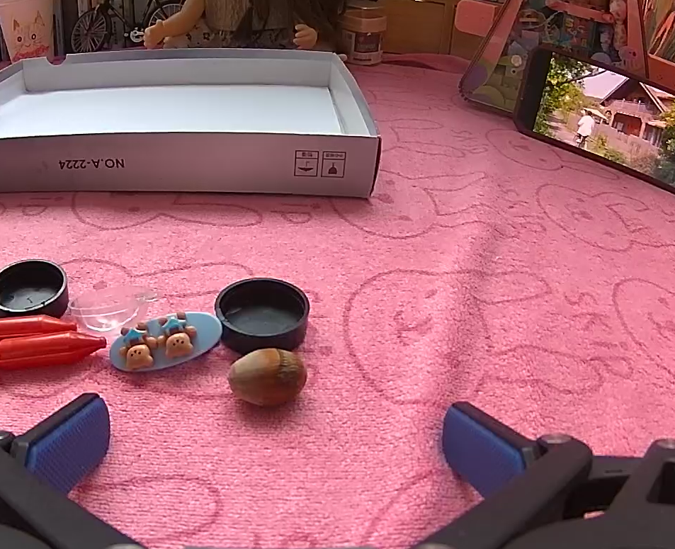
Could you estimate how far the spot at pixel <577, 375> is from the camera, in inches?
~7.4 in

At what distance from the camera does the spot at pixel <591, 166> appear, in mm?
~382 mm

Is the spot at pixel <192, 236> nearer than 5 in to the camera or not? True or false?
false

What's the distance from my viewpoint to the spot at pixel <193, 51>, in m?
~0.431 m

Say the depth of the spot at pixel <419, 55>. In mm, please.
~589 mm

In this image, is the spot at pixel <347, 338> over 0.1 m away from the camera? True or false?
true

